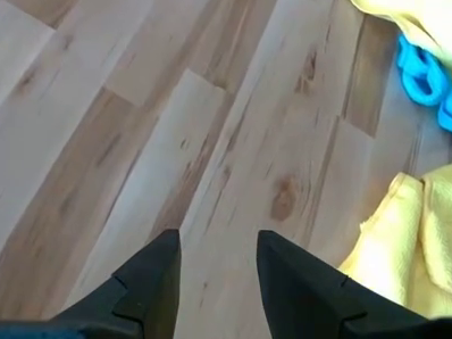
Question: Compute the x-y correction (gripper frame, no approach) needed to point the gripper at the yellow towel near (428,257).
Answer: 16.5 centimetres right / 8.6 centimetres down

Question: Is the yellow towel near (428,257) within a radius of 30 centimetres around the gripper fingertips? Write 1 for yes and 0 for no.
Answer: 1

